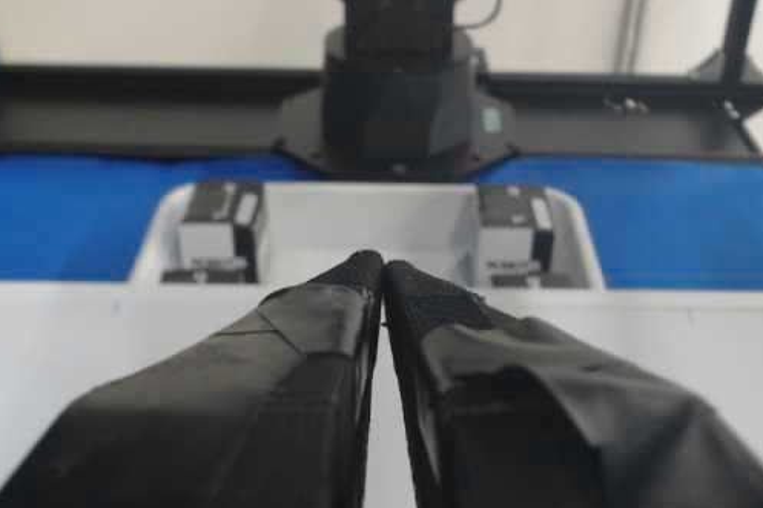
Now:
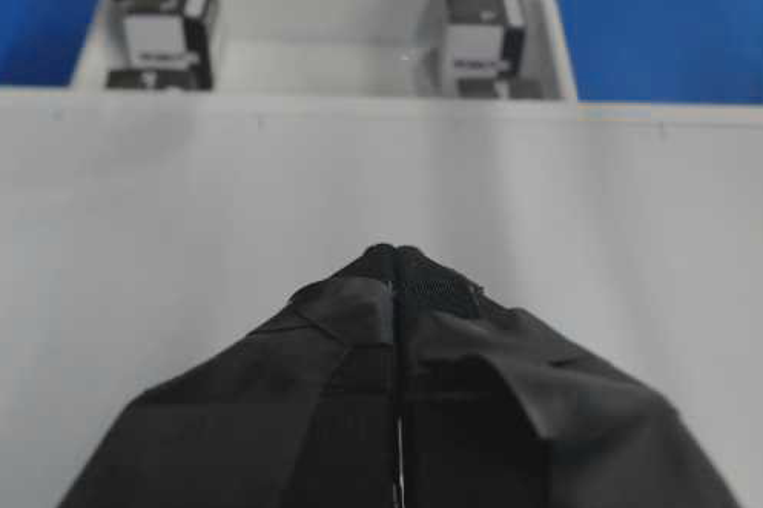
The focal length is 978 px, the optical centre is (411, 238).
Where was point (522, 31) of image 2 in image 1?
[551, 233]
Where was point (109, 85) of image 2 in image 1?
[162, 280]
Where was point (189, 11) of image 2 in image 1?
[239, 219]
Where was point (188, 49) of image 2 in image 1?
[236, 255]
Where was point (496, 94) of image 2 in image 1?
[527, 284]
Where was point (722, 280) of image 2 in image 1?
[757, 452]
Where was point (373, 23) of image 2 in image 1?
[410, 231]
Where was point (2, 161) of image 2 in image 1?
[60, 347]
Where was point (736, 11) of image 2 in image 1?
[755, 217]
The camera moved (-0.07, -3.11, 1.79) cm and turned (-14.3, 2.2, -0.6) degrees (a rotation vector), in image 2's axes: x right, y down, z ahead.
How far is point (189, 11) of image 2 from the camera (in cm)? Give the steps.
In image 1: (239, 219)
Lens distortion: small
Without the rotation = (239, 219) rotated by (14.3, -2.2, 0.6) degrees = (194, -35)
Shift in y = -35 - 11 = -46 px
Pixels from centre = -35 - 238 = -273 px
Depth = (focal length * move down - pixels from centre * move ahead) / shift = (978 * (-3.11) - (-273) * 1.79) / (-46) = (-3041.58 - (-488.67)) / (-46) = -2552.91 / (-46) = 55.5 cm
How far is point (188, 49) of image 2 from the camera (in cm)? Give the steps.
In image 1: (236, 255)
Lens distortion: small
Without the rotation = (236, 255) rotated by (14.3, -2.2, 0.6) degrees = (192, 4)
Shift in y = 4 - 49 = -45 px
Pixels from centre = 4 - 238 = -234 px
Depth = (focal length * move down - pixels from centre * move ahead) / shift = (978 * (-3.11) - (-234) * 1.79) / (-45) = (-3041.58 - (-418.86)) / (-45) = -2622.72 / (-45) = 58.3 cm
